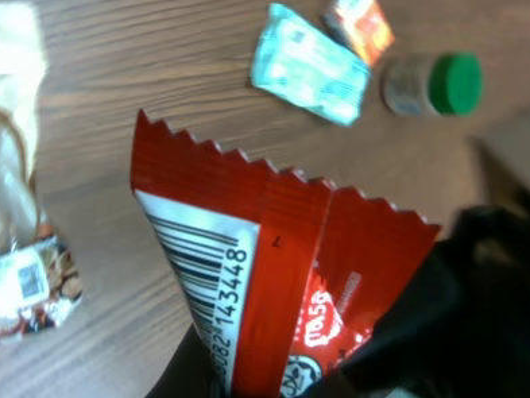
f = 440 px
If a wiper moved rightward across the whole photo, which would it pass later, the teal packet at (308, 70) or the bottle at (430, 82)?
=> The bottle
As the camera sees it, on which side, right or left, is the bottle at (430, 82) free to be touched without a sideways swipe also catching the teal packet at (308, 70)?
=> Right
